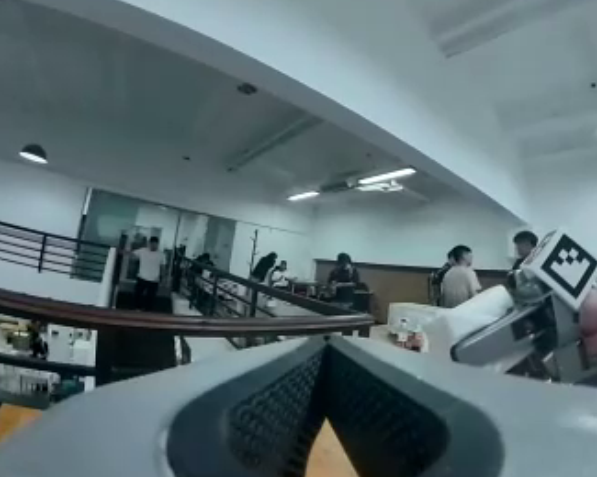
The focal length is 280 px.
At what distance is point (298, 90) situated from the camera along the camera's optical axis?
1.33 metres

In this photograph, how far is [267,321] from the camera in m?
1.26

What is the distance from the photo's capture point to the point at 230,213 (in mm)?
5713

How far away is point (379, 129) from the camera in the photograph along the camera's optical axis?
1611mm

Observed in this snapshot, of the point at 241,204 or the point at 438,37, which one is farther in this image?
the point at 241,204

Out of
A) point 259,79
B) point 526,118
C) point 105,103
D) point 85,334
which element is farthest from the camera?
point 105,103

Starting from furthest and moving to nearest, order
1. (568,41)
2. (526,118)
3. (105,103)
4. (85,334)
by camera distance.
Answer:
(105,103) → (85,334) → (526,118) → (568,41)

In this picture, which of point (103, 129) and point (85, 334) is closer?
point (85, 334)

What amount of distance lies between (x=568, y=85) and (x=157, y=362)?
271.13 inches

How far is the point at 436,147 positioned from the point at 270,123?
9.153ft

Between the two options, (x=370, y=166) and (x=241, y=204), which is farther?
(x=241, y=204)

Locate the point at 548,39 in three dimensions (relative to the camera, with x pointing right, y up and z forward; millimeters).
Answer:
(2348, 1853, 1597)

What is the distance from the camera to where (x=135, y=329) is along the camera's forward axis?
3.116ft

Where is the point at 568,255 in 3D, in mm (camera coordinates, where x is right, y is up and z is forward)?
(276, -27, 212)

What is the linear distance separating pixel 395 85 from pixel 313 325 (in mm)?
1663

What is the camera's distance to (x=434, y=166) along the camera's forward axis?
6.714 ft

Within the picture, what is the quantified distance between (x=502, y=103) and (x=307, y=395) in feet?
13.09

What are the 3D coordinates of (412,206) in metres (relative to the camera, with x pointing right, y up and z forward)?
(2.259, 0.616, 5.191)

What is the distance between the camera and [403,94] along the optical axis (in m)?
1.73

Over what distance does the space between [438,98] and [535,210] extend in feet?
9.77

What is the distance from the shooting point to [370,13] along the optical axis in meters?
1.56

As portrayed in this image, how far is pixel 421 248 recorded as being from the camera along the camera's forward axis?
16.098 ft

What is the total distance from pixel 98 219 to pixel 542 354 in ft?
20.45
